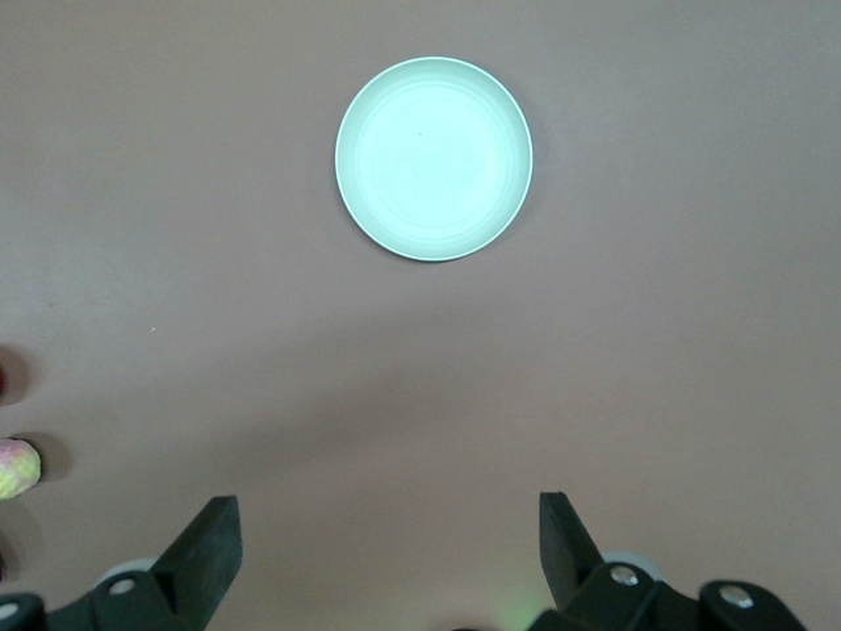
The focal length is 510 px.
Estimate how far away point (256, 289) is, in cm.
61.9
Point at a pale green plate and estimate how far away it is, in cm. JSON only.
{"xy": [434, 143], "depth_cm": 59.0}
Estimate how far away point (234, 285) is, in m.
0.618
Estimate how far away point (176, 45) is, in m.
0.572
